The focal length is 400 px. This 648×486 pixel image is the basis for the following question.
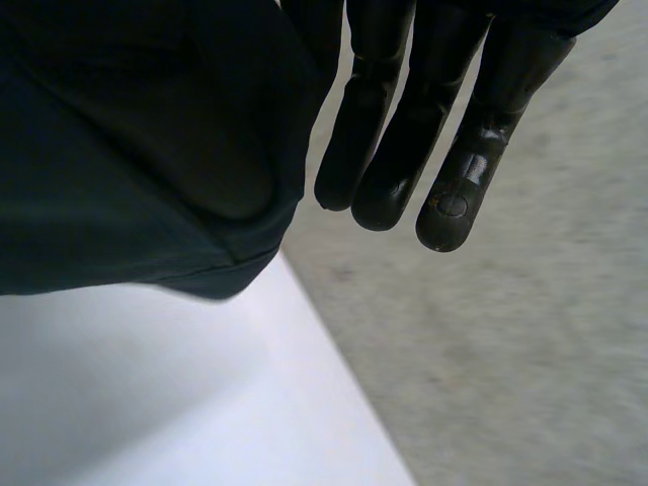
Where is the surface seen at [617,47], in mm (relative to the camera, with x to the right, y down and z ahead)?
(366, -238, 488)

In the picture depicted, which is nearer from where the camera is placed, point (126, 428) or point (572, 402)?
point (126, 428)

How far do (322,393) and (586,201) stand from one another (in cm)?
41.7

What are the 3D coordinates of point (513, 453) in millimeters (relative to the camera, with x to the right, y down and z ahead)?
(265, 293, 543)

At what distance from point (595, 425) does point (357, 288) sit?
0.35 meters

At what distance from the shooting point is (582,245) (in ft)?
1.66

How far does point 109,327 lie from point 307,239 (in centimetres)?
37.1

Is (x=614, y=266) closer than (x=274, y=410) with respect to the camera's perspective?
No

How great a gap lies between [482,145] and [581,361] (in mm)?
533

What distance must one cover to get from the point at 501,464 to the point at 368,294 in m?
0.30

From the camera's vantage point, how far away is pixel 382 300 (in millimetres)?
602

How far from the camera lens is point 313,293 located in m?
0.64

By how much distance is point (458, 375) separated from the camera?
1.857ft

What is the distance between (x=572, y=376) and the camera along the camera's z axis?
1.687ft

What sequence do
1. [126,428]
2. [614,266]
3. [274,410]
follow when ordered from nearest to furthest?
[126,428] < [274,410] < [614,266]

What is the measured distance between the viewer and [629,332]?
19.29 inches

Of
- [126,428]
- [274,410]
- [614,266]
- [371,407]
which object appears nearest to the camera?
[126,428]

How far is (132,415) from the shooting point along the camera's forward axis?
11.09 inches

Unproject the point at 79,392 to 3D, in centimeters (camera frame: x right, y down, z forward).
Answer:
(-16.0, 10.2, 26.3)

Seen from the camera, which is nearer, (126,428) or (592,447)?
(126,428)

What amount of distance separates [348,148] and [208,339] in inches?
12.29

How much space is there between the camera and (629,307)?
48.9 cm

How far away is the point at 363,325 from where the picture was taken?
613 mm
